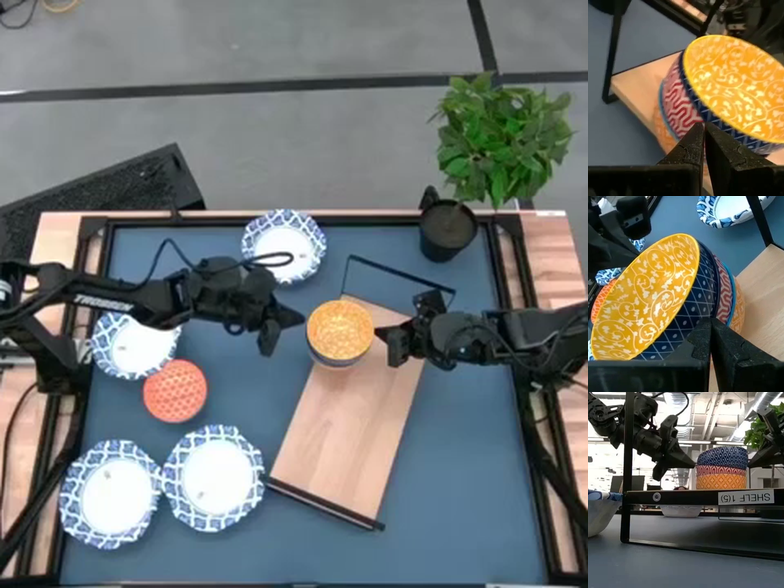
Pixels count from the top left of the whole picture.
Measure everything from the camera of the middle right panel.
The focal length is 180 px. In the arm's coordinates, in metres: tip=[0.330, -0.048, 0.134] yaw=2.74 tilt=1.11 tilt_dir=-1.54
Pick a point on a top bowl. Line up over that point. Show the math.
Top bowl: at (692, 318)
Spot straight below the gripper: (780, 362)
Gap right in the image ~ -0.007 m
Gap up in the image ~ 0.003 m
Image right, in the arm's axes = (cos(yaw), sin(yaw)) = (cos(2.74), sin(2.74)) = (-0.920, 0.391)
Image up, in the arm's axes = (-sin(yaw), cos(yaw)) = (-0.391, -0.920)
Move = gap right * image right + gap up * image up = -0.007 * (-0.920, 0.391) + 0.003 * (-0.391, -0.920) = (0.005, -0.005) m
New position = tip + move = (0.330, -0.048) + (0.005, -0.005) = (0.335, -0.053) m
Length of the move = sqrt(0.005**2 + (-0.005)**2) = 0.007 m
Lined up before the move (within 0.02 m)? 0.007 < 0.02, so yes
